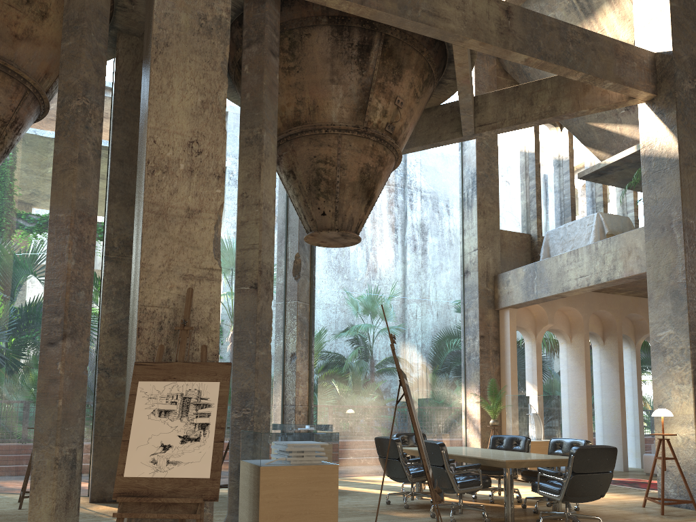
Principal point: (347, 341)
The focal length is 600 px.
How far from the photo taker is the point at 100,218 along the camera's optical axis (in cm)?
5365

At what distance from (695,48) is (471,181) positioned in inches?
189

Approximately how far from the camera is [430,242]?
184ft

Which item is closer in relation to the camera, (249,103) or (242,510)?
(242,510)

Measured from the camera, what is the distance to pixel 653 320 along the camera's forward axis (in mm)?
8315

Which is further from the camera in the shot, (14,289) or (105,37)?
(14,289)

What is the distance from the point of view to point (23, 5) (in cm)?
636

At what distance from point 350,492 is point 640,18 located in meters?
8.25

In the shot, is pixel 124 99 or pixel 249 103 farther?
pixel 124 99

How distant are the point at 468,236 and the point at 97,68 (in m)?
8.27

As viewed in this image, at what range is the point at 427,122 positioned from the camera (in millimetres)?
10105

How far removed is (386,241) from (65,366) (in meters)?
49.4

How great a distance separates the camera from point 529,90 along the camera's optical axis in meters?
9.31

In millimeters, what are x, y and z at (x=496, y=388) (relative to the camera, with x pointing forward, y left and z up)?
(11355, -2823, -887)

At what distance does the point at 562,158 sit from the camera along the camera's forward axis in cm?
1358

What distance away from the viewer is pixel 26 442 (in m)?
33.6

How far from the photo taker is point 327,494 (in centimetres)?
538

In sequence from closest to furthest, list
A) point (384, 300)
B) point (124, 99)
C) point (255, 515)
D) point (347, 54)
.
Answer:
point (255, 515)
point (347, 54)
point (124, 99)
point (384, 300)

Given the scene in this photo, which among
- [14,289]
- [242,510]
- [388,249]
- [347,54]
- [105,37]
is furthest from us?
[388,249]

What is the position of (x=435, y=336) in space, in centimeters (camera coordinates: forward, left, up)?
(5451, -797, 46)

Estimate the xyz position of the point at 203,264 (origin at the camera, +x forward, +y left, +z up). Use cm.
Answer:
(476, 115, 62)

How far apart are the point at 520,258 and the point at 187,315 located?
32.4 ft

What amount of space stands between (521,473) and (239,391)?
3.76 meters
